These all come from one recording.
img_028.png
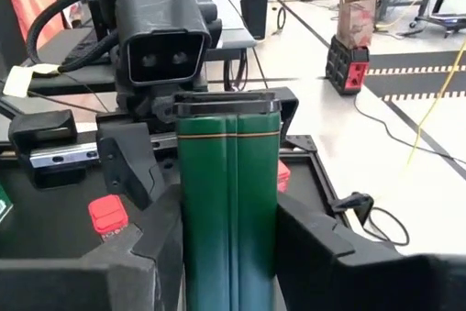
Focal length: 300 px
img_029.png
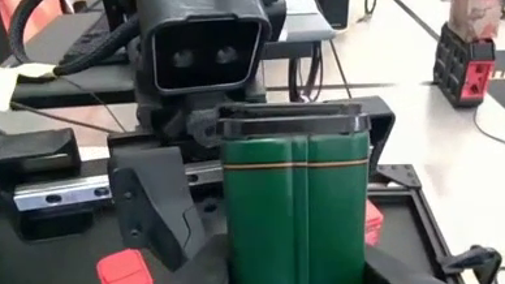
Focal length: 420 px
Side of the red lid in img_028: left.
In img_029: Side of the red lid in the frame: left.
